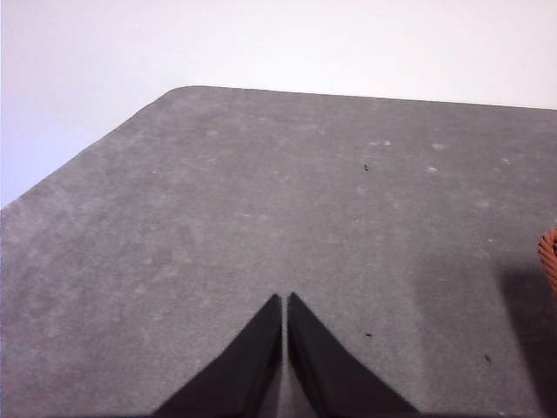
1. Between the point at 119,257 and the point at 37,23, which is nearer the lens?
the point at 119,257
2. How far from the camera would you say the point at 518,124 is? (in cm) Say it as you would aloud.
sixty-one centimetres
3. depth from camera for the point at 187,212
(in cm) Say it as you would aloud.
thirty-nine centimetres
